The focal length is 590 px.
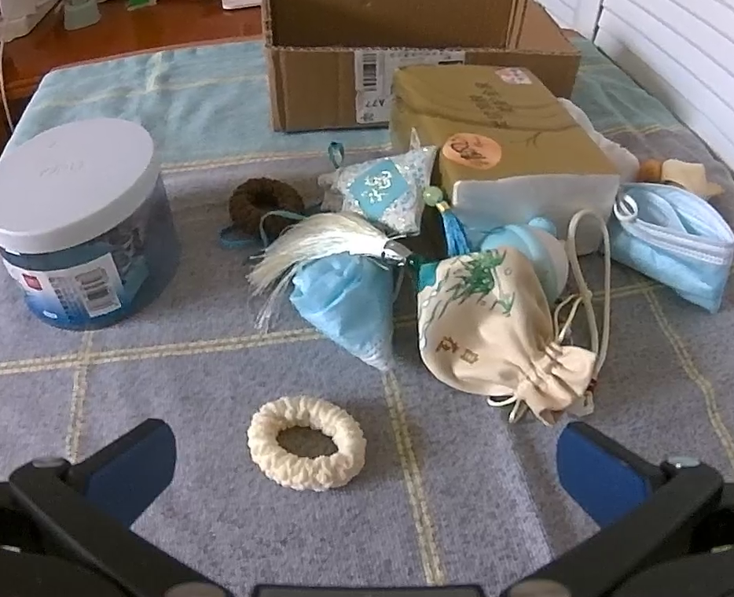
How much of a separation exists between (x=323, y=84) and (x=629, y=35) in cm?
35.2

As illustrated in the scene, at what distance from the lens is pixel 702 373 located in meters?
0.265

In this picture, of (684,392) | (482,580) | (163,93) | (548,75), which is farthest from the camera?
(163,93)

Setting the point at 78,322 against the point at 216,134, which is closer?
the point at 78,322

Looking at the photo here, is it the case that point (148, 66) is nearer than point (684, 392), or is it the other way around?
point (684, 392)

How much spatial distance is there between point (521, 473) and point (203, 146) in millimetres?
301

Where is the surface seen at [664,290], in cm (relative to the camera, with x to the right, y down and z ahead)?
(17.0, -0.4, 30.5)

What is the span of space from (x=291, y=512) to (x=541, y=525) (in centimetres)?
10.0

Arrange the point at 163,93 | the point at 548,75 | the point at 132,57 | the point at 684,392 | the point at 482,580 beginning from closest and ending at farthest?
the point at 482,580
the point at 684,392
the point at 548,75
the point at 163,93
the point at 132,57

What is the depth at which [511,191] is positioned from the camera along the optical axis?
0.277m

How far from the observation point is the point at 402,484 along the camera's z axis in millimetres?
230

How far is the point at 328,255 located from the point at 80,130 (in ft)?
0.511

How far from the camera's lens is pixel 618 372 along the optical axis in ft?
0.879

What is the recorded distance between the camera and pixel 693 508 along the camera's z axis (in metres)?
0.074

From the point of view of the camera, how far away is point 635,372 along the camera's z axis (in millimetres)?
267

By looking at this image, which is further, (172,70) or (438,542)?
(172,70)

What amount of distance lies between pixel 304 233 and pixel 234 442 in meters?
0.113

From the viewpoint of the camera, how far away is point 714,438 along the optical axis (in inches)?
9.41

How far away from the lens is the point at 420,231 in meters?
0.288

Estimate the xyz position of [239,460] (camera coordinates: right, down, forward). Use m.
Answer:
(-0.054, 0.068, 0.236)

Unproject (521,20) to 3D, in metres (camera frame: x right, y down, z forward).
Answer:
(0.136, -0.244, 0.463)

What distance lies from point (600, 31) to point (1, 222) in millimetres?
598

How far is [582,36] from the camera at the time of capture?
0.568 m
